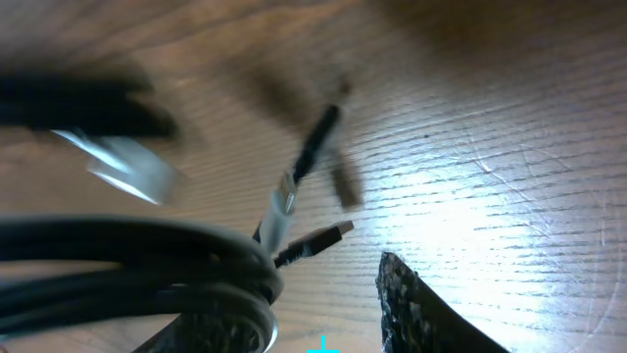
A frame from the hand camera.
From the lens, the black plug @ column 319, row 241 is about seven inches away.
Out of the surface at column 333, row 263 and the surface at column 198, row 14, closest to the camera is the surface at column 198, row 14.
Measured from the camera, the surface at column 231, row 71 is seven inches away.
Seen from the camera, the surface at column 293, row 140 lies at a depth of seven inches.
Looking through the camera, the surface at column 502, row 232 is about five inches away.
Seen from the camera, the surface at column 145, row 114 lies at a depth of eight inches.
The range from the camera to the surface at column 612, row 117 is four inches.
